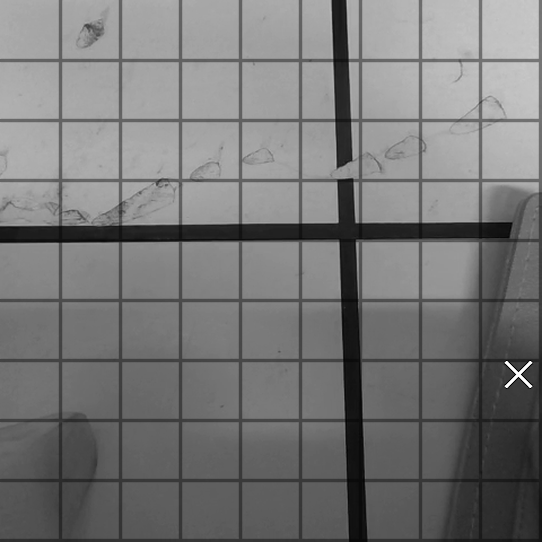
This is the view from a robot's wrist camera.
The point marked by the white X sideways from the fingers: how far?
right 0.044 m

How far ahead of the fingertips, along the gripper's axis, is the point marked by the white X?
0.008 m

